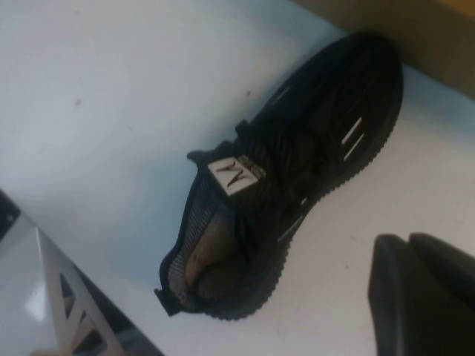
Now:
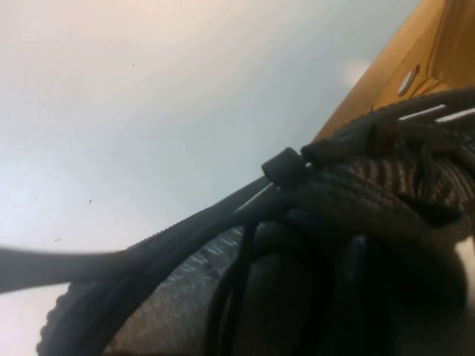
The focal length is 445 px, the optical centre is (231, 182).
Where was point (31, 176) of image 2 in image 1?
out of view
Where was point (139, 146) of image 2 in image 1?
out of view
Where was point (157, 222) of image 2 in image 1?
out of view
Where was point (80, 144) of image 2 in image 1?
out of view
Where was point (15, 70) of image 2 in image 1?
out of view
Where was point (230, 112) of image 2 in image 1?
out of view
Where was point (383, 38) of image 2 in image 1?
out of view
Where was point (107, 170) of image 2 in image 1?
out of view
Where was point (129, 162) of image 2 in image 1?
out of view
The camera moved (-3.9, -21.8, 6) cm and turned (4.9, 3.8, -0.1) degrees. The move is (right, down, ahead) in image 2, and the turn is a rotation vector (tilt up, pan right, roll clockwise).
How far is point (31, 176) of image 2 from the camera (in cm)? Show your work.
In image 1: out of view, so can't triangulate
Estimated depth ≈ 49.2 cm
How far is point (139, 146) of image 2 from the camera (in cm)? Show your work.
In image 1: out of view, so can't triangulate
Estimated depth ≈ 46.5 cm
